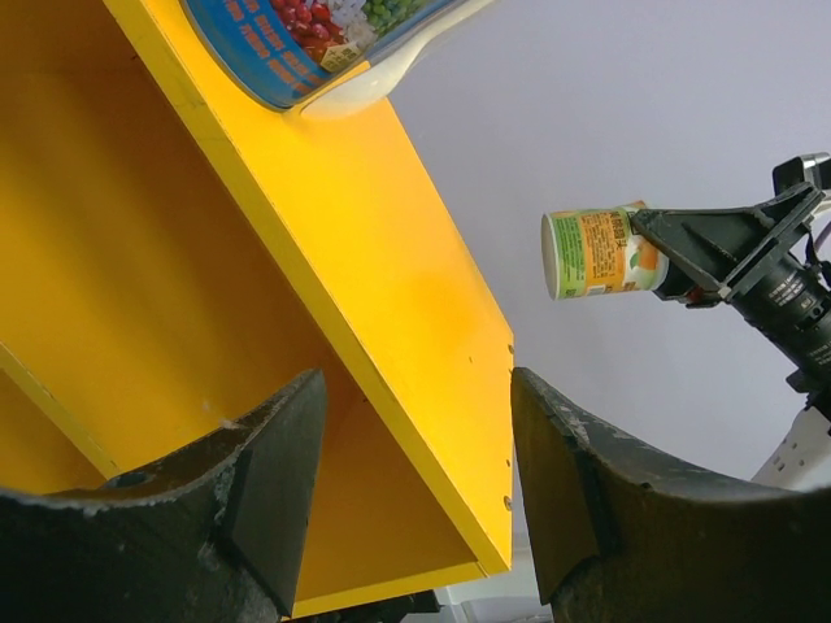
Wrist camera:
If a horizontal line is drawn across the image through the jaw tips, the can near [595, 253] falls above it.
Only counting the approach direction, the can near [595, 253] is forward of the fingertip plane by 0.206 m.
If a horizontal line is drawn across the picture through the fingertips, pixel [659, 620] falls below it.
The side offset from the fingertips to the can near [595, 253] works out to 0.139 m to the right.
